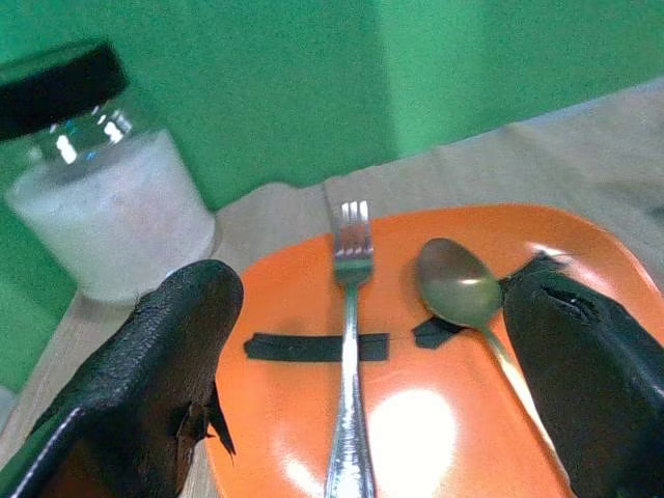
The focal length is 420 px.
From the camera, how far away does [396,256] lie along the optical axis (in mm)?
274

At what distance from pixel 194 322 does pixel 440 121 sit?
1.112ft

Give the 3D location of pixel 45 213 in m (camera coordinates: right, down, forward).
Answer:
(-0.174, -0.021, 0.253)

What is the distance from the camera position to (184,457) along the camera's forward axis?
0.074 metres

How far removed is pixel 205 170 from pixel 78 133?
0.126 metres

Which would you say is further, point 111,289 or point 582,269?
point 111,289

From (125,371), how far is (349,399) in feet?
0.521

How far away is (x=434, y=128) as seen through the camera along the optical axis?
0.371 metres

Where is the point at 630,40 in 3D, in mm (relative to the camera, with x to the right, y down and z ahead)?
(248, -174, 352)

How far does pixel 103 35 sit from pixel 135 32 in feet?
0.071

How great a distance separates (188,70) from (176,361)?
299 mm

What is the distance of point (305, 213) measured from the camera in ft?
1.137

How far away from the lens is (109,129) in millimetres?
255

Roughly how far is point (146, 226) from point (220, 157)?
103mm

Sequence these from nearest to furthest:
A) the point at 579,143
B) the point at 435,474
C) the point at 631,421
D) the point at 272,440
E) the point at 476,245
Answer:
the point at 631,421 < the point at 435,474 < the point at 272,440 < the point at 476,245 < the point at 579,143

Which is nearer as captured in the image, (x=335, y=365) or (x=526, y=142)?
(x=335, y=365)

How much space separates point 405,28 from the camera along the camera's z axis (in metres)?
0.320

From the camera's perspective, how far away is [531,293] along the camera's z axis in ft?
0.290

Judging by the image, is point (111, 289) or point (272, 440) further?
point (111, 289)

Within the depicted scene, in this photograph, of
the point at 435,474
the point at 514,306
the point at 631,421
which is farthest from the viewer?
the point at 435,474

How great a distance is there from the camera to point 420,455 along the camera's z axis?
181 millimetres

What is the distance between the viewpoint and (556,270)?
0.768ft

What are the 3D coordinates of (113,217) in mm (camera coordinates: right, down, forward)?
(-139, -20, 265)
